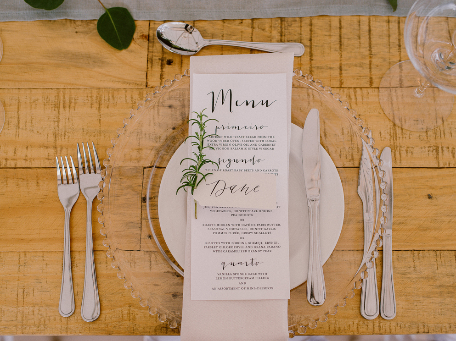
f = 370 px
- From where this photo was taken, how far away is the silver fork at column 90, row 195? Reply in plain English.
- The distance between the lens and the silver fork at column 90, row 195 is 19.2 in.
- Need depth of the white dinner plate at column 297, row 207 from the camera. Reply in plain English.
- The white dinner plate at column 297, row 207 has a depth from the camera of 16.6 in.
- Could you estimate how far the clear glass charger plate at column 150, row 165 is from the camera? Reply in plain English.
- In camera coordinates, the clear glass charger plate at column 150, row 165 has a depth of 17.2 in.
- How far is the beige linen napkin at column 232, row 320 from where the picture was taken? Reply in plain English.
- From the viewpoint of this photo, the beige linen napkin at column 232, row 320 is 15.5 in away.
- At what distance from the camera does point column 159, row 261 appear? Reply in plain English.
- From the viewpoint of this photo, point column 159, row 261 is 16.5 in away.
